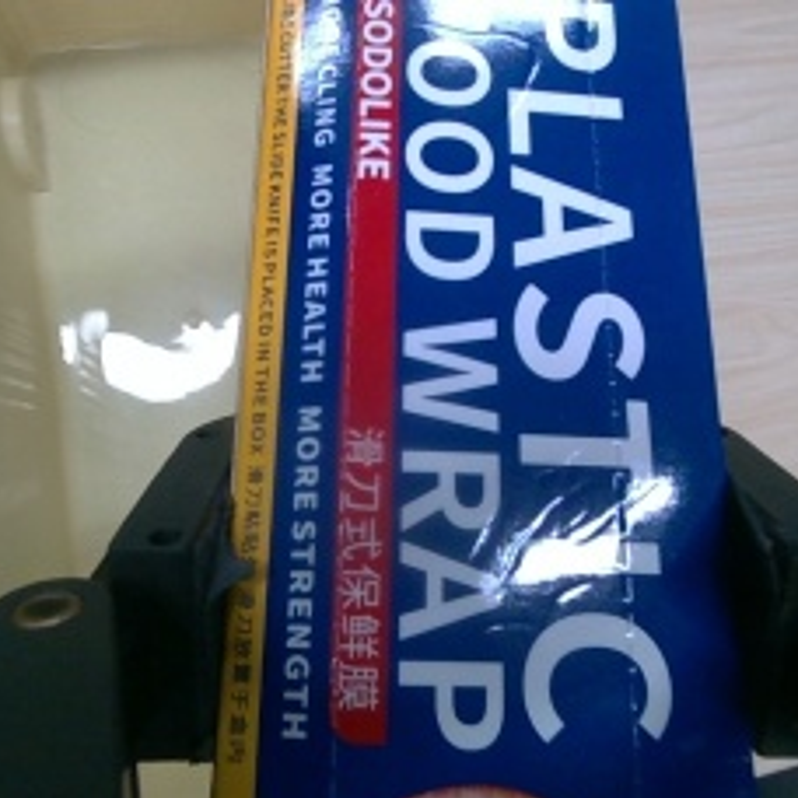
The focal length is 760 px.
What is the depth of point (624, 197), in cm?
9.6
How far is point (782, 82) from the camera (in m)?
0.446
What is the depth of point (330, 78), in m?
0.101
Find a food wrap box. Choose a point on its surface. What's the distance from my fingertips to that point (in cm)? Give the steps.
Where the fingertips would meet: pixel (443, 470), depth ≈ 11.4 cm
Food wrap box: pixel (484, 680), depth ≈ 7.8 cm
Ahead = object depth − fingertip depth = 7.8 − 11.4 = -3.6 cm
Right of the fingertips ≈ 0.1 cm
Down from the fingertips ≈ 1.9 cm
Total distance = √(ahead² + right² + down²) = √((-3.6)² + 0.1² + 1.9²) = 4.1 cm
